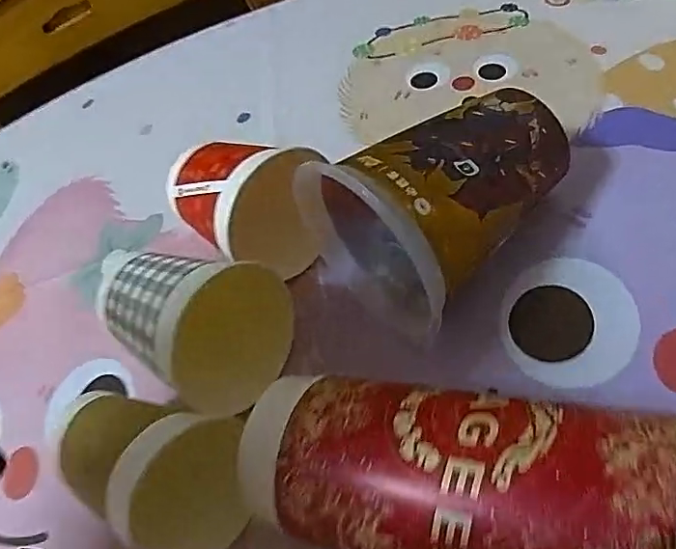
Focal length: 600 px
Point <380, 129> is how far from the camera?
about 38.3 cm
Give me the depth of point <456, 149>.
about 24.6 cm
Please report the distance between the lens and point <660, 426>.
about 16.1 cm
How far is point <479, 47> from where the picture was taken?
about 40.5 cm
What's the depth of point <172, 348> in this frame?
about 25.9 cm
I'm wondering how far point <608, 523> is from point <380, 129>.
about 29.4 cm
